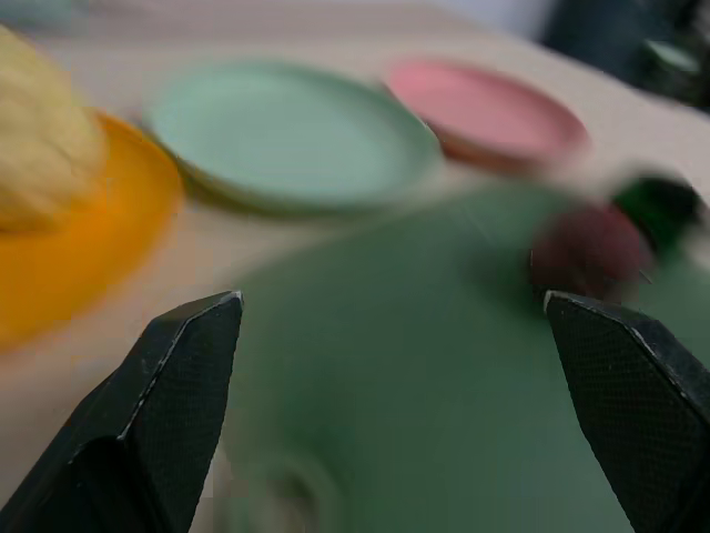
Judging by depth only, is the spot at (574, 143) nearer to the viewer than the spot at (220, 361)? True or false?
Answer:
false
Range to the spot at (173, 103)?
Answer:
roughly 11.5 inches
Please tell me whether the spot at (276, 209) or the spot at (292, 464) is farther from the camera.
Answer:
the spot at (276, 209)
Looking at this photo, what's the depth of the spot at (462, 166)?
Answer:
roughly 13.4 inches
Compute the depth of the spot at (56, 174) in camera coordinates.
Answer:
roughly 7.4 inches
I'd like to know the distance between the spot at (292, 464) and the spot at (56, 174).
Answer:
roughly 6.2 inches
